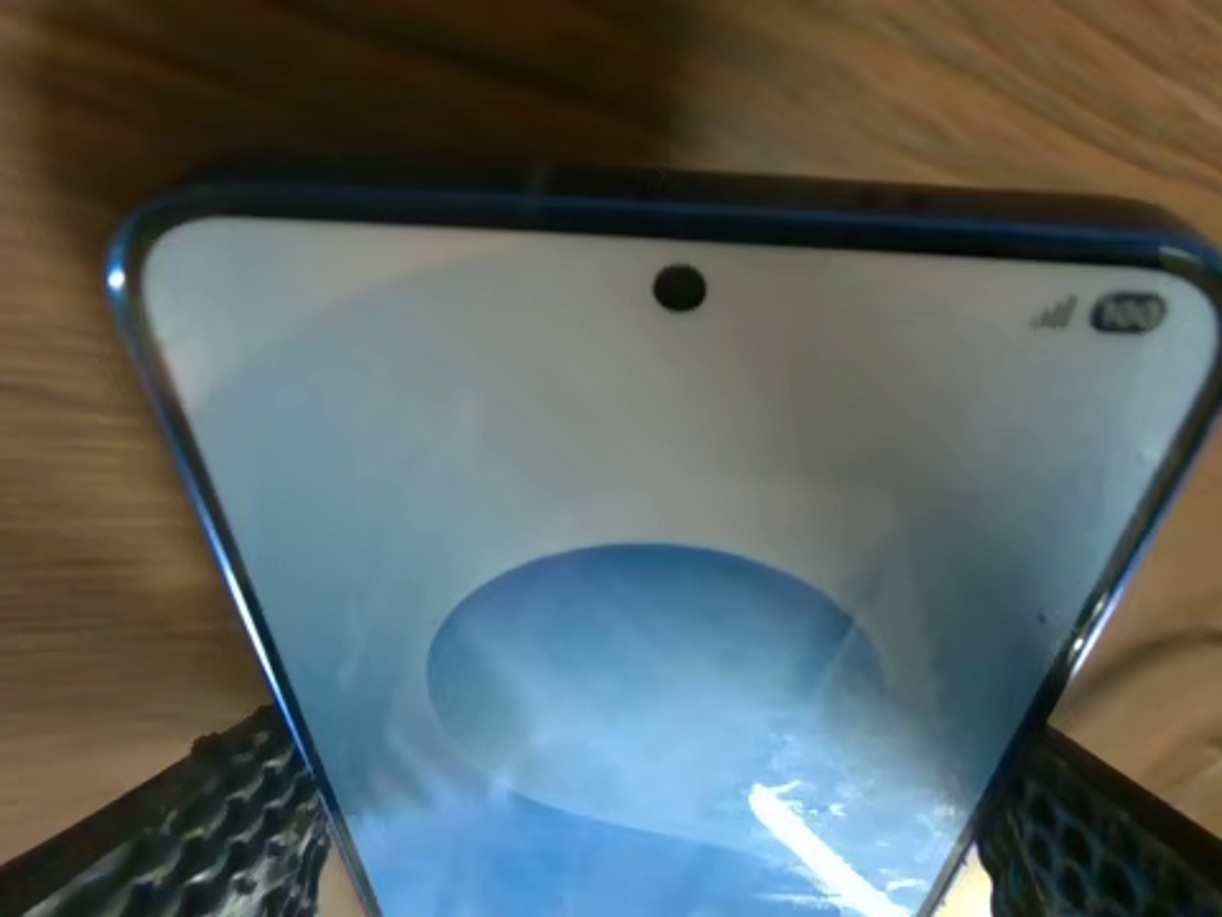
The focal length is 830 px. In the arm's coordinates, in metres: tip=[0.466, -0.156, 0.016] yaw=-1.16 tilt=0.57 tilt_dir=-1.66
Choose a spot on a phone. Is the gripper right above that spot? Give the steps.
Phone: pixel (683, 459)
Where the gripper would land: (662, 752)
Error right in the image ≈ -0.002 m
Error up in the image ≈ 0.049 m
Image right, in the arm's axes = (cos(yaw), sin(yaw)) = (cos(-1.16), sin(-1.16)) = (0.399, -0.917)
Image up, in the arm's axes = (-sin(yaw), cos(yaw)) = (0.917, 0.399)
Move = error right × image right + error up × image up = -0.002 × (0.399, -0.917) + 0.049 × (0.917, 0.399) = (0.044, 0.021) m
Goal = tip + move = (0.466, -0.156) + (0.044, 0.021) = (0.510, -0.135) m
Length of the move = √(0.044² + 0.021²) = 0.049 m
Lined up (within 0.02 m)? 0.049 ≥ 0.02, so no
